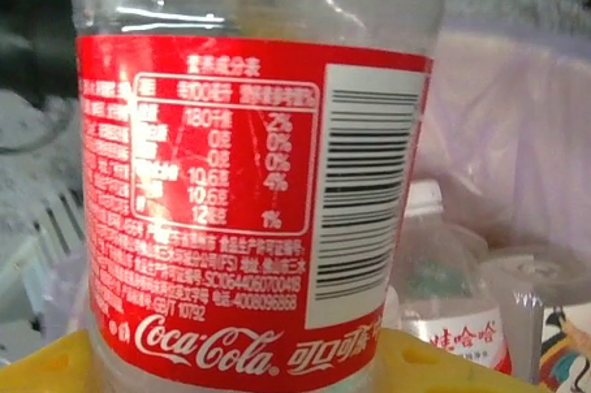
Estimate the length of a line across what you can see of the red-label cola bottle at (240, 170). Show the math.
Real size: about 4.4 cm
Edge pixels: (83, 170), (409, 170)
Size in pixels = 409 - 83 = 326 px
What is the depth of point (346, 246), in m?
0.064
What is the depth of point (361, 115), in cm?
6.0
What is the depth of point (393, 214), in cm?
6.9
